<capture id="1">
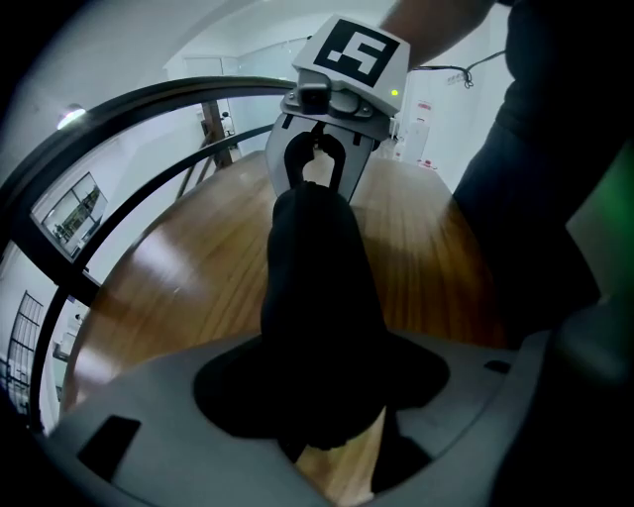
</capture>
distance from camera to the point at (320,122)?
The camera is 11 cm from the point at (320,122).
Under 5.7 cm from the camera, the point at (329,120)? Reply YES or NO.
NO.
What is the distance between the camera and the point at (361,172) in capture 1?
Depth: 13 cm.
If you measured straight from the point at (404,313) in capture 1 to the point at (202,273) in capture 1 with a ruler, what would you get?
~21 cm
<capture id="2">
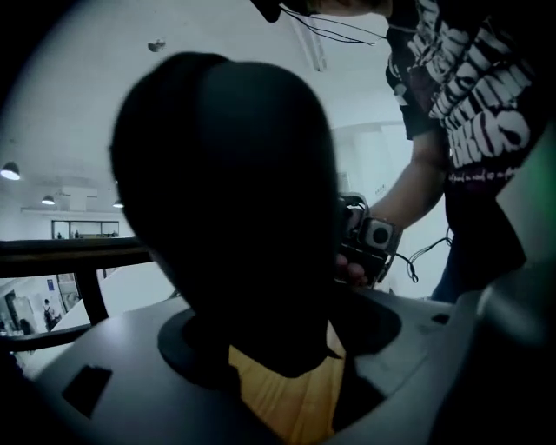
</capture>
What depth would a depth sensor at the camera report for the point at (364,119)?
Looks like 161 cm.
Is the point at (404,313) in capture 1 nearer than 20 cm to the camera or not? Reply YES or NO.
YES.
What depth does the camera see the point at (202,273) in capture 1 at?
I'd say 14 cm.
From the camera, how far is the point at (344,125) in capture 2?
It's 175 cm away.
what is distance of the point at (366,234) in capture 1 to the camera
Close to 17 cm.
